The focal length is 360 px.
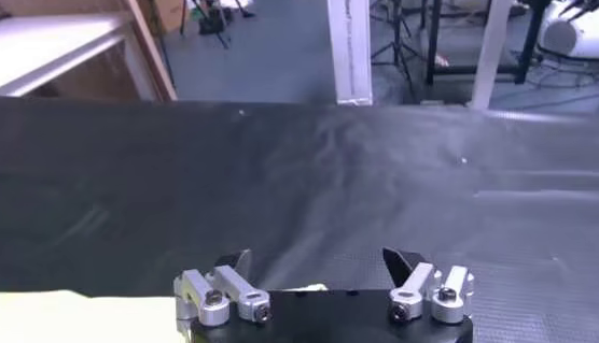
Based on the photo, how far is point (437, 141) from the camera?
38.4cm

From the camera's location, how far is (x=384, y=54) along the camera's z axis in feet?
8.199

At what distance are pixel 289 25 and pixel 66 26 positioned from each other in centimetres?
255.5

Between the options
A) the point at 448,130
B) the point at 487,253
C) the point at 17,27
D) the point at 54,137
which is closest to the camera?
the point at 487,253

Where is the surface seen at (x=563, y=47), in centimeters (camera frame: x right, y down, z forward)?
(157.1, -73.5, 208.5)

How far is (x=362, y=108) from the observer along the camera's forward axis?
456 millimetres

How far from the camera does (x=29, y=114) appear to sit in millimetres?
579

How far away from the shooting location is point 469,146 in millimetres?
369

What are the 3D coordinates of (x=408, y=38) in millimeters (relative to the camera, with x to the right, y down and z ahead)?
(857, -1045, 2772)

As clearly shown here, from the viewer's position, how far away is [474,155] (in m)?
0.359

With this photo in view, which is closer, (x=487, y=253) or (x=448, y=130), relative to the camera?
(x=487, y=253)

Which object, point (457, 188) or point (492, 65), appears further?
point (492, 65)

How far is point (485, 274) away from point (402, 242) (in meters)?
0.063

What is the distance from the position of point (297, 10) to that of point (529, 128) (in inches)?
147.88

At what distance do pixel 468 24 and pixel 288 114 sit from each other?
295.5 centimetres

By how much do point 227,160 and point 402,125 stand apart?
0.207 metres

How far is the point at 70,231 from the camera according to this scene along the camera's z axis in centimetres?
34.8

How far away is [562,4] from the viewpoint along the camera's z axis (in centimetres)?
218.8

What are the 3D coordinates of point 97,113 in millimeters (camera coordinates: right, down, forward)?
(-311, -90, 546)

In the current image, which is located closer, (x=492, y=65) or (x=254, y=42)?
(x=492, y=65)

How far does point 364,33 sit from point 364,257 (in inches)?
34.40

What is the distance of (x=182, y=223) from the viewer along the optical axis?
1.108 ft

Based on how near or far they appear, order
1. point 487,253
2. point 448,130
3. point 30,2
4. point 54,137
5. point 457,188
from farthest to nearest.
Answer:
point 30,2 > point 54,137 > point 448,130 > point 457,188 > point 487,253
